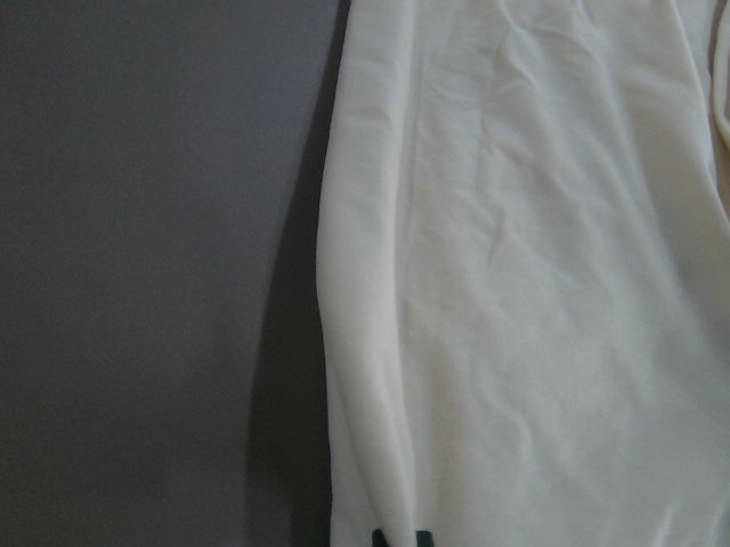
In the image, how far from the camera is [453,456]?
18.3 cm

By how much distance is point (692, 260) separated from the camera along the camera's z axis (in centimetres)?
24.7

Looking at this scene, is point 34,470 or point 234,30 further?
point 234,30

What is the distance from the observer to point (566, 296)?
21.7cm

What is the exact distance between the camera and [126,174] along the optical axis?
160mm

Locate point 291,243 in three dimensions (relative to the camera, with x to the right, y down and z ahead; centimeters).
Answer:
(-2.5, -1.1, 17.8)

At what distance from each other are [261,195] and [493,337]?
0.323 feet

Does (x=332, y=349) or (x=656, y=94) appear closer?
(x=332, y=349)

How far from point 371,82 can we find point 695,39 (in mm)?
202

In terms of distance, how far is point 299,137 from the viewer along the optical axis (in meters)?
0.185

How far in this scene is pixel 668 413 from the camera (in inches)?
9.08

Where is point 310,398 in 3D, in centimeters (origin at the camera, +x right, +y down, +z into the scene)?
(-1.8, 4.0, 17.3)

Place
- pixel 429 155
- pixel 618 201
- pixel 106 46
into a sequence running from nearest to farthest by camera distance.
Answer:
pixel 106 46 < pixel 429 155 < pixel 618 201

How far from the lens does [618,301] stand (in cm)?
22.8

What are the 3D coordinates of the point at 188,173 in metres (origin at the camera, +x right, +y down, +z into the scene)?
(-0.056, -0.033, 0.168)

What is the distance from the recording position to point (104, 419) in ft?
0.486

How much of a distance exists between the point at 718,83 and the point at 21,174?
32.2 centimetres

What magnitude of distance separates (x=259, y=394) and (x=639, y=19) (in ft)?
0.830

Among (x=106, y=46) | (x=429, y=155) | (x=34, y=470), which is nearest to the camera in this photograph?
(x=34, y=470)

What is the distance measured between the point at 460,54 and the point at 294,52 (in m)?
0.071

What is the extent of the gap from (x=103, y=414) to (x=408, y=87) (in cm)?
15.3

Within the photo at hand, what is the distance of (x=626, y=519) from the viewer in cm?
21.0

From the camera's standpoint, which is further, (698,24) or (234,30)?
(698,24)
